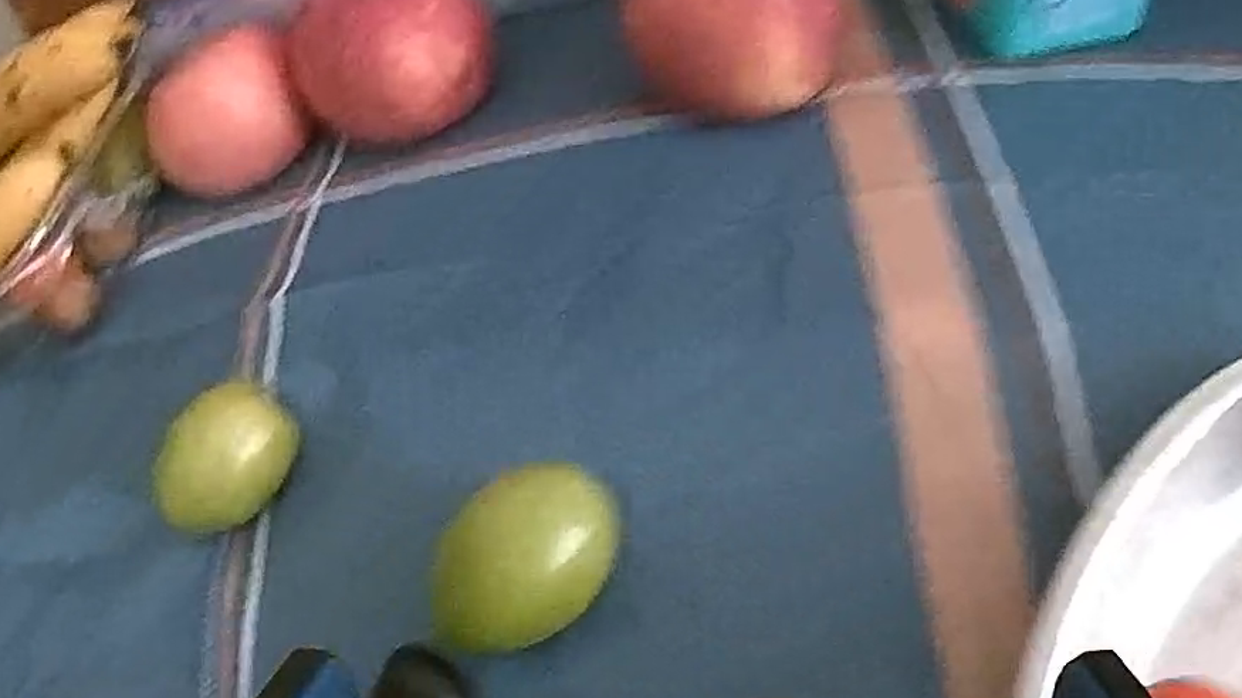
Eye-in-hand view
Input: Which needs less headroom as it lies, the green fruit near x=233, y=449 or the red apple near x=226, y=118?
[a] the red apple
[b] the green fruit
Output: [b]
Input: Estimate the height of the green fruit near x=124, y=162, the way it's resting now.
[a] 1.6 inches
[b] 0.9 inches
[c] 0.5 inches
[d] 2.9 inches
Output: [a]
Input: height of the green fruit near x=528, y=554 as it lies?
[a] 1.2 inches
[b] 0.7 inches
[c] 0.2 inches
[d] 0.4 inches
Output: [a]
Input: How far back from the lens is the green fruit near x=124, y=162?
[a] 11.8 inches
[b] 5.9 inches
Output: [a]
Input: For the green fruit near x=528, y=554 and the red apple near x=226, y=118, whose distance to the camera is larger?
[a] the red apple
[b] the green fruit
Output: [a]
